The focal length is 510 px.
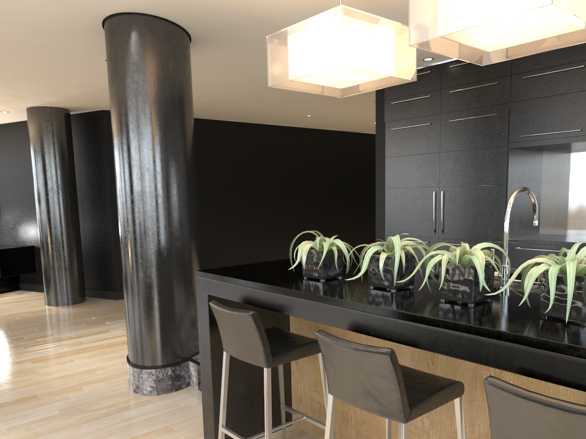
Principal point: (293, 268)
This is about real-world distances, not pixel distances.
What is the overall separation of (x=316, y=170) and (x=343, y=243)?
25.1 ft

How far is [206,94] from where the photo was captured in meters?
6.21

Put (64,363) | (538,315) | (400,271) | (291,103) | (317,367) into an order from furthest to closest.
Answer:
(291,103), (64,363), (317,367), (400,271), (538,315)

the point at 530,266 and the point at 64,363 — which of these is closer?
the point at 530,266

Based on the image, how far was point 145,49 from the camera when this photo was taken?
350 centimetres

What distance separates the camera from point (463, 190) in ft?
16.2

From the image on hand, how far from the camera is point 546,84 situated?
4.24m

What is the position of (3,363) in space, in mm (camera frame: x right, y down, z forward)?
(-2676, 887, 4663)

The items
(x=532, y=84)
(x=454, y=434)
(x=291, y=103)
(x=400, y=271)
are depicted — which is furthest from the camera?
(x=291, y=103)

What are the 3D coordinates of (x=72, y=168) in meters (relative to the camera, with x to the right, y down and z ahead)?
(-3.11, -1.39, 7.11)

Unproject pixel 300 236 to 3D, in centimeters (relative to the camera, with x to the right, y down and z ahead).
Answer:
(15, -60, 971)

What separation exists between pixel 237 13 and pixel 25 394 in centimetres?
325

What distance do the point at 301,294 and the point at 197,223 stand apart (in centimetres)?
218

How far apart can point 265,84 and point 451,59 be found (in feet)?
6.73

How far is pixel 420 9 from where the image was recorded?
6.26ft

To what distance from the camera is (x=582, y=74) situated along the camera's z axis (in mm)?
4026

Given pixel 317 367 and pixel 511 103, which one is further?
pixel 511 103

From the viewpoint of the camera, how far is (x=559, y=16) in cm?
176

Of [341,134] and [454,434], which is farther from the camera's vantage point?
[341,134]

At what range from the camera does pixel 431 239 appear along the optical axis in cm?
528

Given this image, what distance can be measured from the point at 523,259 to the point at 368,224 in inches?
254

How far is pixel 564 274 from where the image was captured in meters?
1.56

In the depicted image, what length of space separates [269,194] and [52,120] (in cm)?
372
